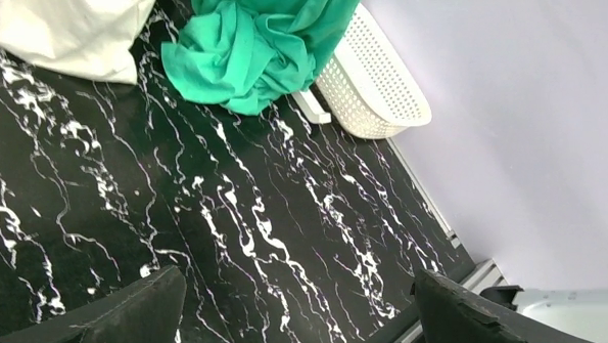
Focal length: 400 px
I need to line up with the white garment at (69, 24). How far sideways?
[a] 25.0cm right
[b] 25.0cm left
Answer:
b
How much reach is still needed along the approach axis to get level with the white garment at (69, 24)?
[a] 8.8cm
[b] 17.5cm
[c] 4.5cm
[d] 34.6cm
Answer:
d
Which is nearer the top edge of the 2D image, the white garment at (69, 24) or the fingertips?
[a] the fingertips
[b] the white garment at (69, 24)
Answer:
b
